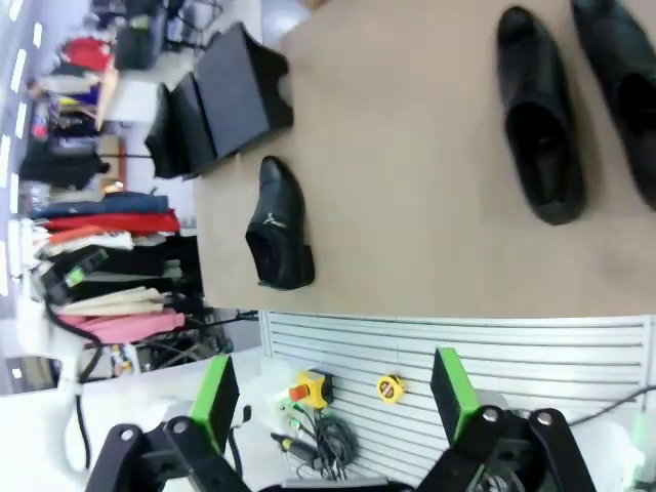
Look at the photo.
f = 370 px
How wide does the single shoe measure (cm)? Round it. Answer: 11 centimeters or so.
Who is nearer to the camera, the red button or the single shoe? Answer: Closer: the single shoe
